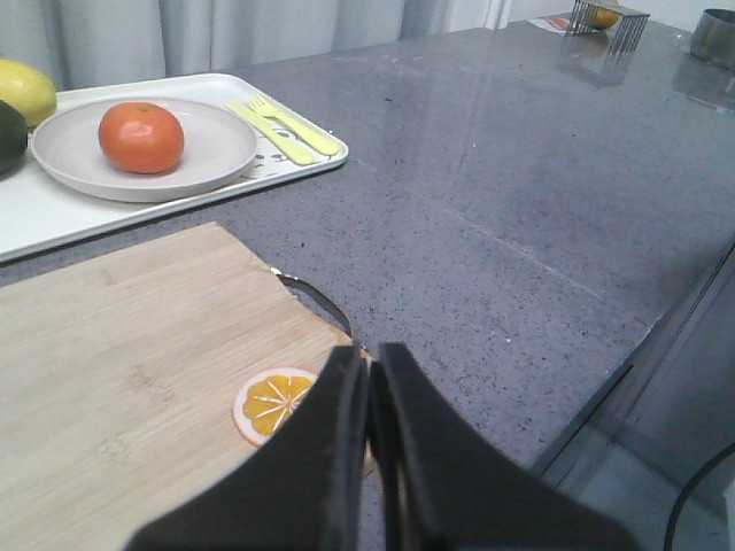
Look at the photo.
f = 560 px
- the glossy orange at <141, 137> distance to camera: 19.2 inches
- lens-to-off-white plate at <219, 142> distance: 23.7 inches
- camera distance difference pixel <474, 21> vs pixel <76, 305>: 32.5 inches
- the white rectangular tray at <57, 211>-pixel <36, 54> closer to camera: the white rectangular tray at <57, 211>
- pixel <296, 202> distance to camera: 20.9 inches
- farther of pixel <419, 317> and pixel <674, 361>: pixel <674, 361>
